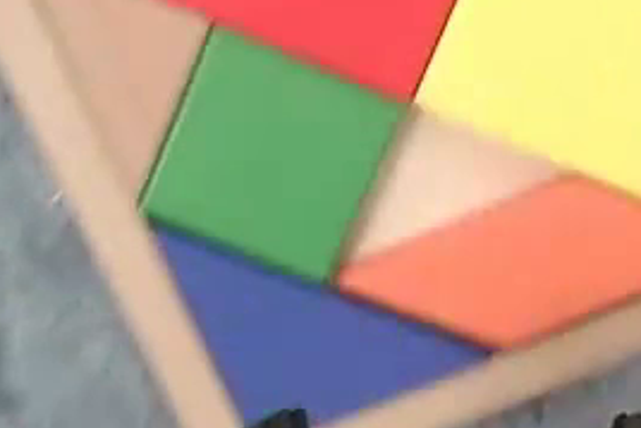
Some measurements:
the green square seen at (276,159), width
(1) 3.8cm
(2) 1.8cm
1
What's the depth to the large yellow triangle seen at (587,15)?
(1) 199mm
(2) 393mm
1
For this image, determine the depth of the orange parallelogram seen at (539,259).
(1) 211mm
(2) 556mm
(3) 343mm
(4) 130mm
1
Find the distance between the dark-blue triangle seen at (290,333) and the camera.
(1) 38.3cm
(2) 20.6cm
2
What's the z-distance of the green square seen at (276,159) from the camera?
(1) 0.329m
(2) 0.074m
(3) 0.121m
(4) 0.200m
4
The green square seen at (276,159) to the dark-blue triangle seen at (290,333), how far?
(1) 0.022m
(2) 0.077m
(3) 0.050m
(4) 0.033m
4
